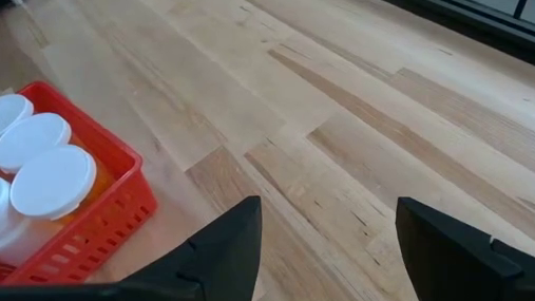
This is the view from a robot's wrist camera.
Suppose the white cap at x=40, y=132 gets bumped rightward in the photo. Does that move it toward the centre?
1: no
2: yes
2: yes
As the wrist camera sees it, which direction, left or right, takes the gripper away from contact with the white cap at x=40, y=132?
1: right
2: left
1: right
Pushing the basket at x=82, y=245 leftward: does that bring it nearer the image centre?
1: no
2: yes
1: no
